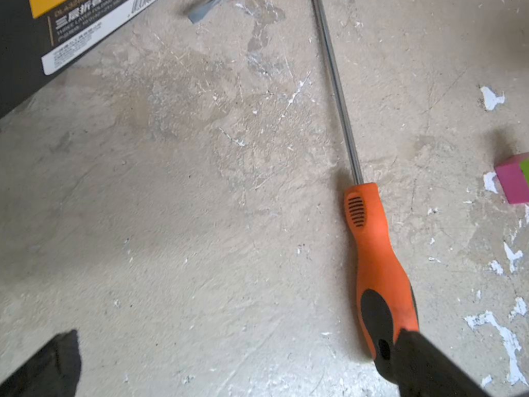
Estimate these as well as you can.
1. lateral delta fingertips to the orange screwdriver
8.3 cm to the right
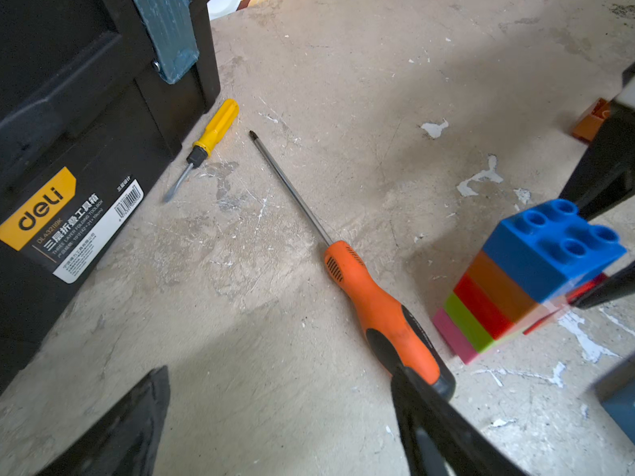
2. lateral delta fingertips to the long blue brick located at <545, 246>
10.8 cm to the right
